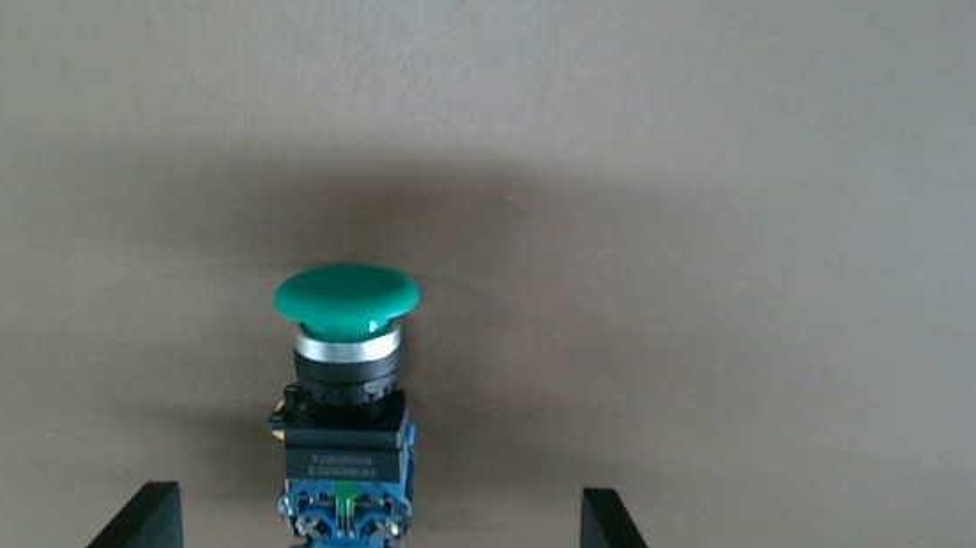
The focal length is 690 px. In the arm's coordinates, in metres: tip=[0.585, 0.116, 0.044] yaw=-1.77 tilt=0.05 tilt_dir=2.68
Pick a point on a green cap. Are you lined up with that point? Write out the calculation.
Green cap: at (340, 301)
Going straight down, the gripper lands at: (392, 467)
Offset right in the image ≈ -0.012 m
Offset up in the image ≈ 0.045 m
Image right, in the arm's axes = (cos(yaw), sin(yaw)) = (cos(-1.77), sin(-1.77)) = (-0.198, -0.980)
Image up, in the arm's axes = (-sin(yaw), cos(yaw)) = (0.980, -0.198)
Move = offset right · image right + offset up · image up = -0.012 · (-0.198, -0.980) + 0.045 · (0.980, -0.198) = (0.046, 0.003) m
Goal = tip + move = (0.585, 0.116) + (0.046, 0.003) = (0.631, 0.119) m
Distance to move = √(0.046² + 0.003²) = 0.046 m
Lined up (within 0.02 m)? 0.046 ≥ 0.02, so no
